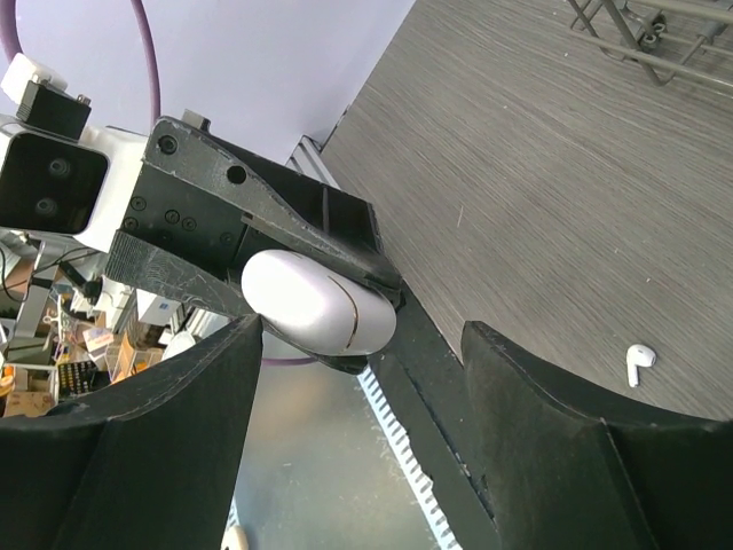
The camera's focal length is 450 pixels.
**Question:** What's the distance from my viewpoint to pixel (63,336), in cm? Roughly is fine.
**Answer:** 375

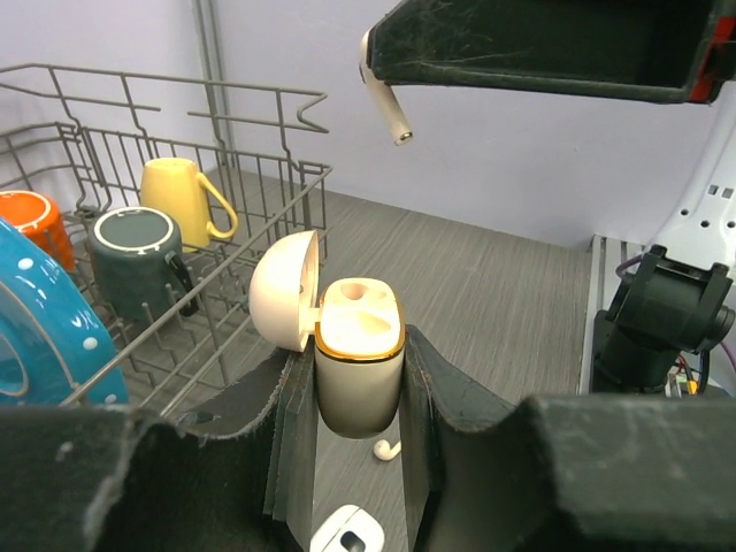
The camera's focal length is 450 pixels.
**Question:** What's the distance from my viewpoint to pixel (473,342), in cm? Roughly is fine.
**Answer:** 52

